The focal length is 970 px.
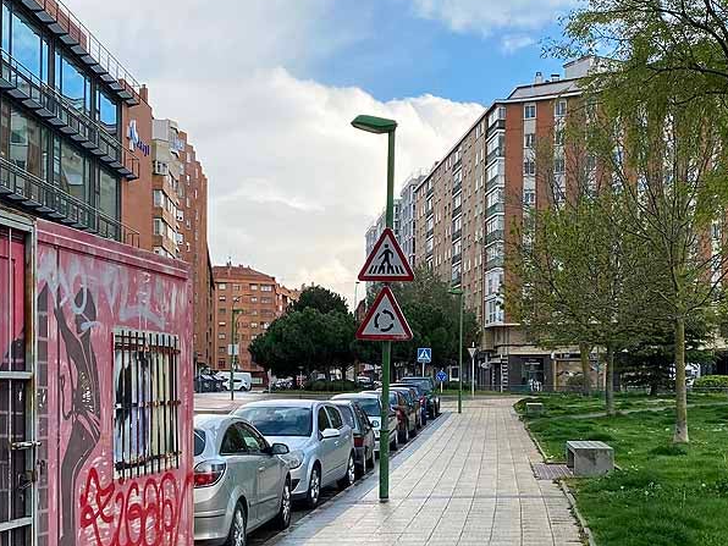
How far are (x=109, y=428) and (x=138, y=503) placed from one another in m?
0.76

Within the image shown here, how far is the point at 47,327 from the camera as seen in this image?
5627 millimetres

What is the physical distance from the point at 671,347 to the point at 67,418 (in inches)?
1667

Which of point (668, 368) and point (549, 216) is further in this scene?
point (668, 368)

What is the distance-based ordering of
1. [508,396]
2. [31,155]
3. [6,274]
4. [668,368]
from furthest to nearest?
[508,396] → [668,368] → [31,155] → [6,274]

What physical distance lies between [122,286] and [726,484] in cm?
892

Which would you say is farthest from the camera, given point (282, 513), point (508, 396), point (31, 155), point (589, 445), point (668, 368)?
point (508, 396)

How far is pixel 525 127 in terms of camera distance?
79.4 meters

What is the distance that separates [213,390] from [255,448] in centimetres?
6094

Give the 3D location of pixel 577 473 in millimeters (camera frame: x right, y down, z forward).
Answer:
(3670, 3444, 16319)

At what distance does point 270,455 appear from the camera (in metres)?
11.1

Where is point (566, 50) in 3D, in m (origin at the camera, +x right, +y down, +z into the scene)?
(2.43, -2.63, 11.85)

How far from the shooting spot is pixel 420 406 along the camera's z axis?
116 ft

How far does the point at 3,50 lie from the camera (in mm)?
33839

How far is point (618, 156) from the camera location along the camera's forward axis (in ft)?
86.3

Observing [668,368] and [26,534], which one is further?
[668,368]

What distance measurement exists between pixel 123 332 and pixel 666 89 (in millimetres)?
7428

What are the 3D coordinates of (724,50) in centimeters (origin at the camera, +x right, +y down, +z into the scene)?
(397, -243, 1078)

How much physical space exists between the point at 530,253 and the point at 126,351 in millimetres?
27625

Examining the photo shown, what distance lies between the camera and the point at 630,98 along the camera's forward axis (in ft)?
37.9

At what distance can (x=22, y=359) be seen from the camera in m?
5.40

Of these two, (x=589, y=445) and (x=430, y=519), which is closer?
(x=430, y=519)

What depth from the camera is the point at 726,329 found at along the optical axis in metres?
35.9
